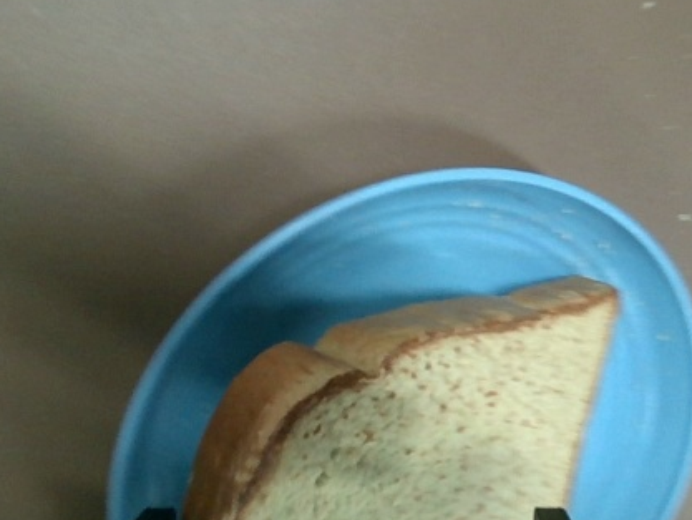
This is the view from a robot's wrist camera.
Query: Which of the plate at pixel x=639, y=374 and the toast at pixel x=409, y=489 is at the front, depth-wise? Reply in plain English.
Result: That's the toast.
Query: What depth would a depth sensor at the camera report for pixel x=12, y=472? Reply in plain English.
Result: It's 0.189 m away.
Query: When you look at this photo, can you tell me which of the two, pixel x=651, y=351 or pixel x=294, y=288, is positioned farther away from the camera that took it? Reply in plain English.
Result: Pixel x=651, y=351 is the more distant one.
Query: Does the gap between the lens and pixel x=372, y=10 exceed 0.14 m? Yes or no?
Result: yes
